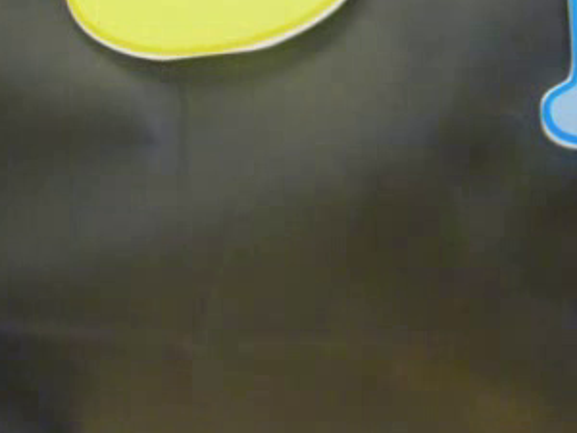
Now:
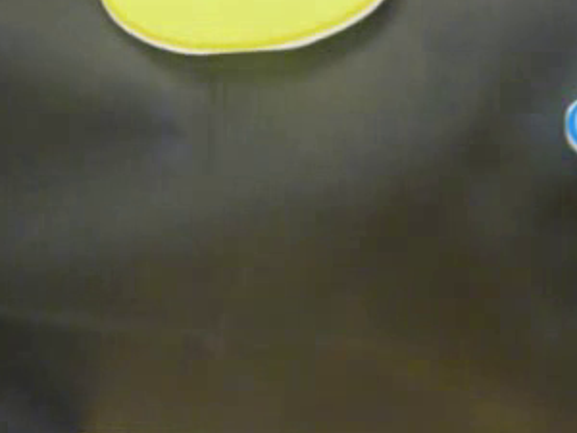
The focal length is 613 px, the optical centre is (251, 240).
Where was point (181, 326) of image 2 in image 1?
[166, 333]
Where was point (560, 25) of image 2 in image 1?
[532, 13]
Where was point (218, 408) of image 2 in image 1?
[208, 415]
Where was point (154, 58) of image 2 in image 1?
[124, 65]
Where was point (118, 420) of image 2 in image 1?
[108, 430]
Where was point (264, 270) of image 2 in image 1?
[245, 274]
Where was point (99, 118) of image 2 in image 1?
[73, 127]
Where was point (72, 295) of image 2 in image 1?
[56, 305]
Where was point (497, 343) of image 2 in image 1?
[485, 340]
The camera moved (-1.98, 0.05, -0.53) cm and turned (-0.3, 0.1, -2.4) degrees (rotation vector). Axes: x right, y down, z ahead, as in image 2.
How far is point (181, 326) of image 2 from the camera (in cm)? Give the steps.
Same point in image 1: (166, 333)
Lens distortion: too large to triangulate
Estimated depth ≈ 61.3 cm
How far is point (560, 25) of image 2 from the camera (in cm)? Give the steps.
Same point in image 1: (532, 13)
Lens distortion: too large to triangulate
Estimated depth ≈ 43.5 cm
